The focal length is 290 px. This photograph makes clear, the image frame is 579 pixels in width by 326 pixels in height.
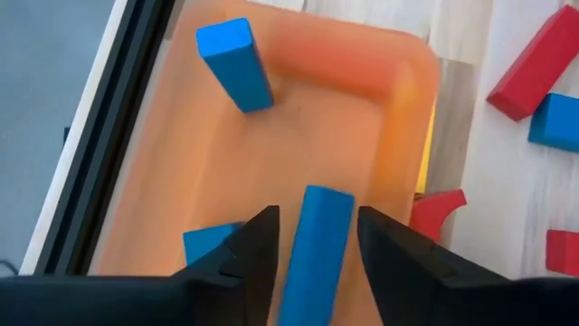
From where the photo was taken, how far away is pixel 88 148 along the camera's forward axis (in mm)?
189

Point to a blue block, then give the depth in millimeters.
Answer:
(316, 244), 118 millimeters

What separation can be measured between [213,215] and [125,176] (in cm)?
6.3

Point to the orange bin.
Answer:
(397, 100)

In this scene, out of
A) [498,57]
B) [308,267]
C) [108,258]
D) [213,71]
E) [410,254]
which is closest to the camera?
[410,254]

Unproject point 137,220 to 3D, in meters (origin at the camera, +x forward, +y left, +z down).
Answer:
(0.192, 0.101, 0.036)

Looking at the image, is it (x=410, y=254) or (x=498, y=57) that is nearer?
(x=410, y=254)

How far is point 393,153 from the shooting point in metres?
0.171

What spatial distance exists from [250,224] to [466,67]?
7.74 inches

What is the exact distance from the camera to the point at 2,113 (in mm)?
978

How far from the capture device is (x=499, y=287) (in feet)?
0.136

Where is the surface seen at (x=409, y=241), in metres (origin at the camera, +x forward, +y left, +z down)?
(0.074, -0.030, 0.019)

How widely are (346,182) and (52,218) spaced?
0.186 metres

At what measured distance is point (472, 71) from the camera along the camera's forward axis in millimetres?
201

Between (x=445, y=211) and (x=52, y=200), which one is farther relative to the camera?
(x=52, y=200)

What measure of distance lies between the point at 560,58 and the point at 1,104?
140.5 centimetres

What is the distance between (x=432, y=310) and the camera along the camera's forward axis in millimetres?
58

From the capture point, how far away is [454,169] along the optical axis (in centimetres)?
19.3

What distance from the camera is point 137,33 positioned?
0.202m
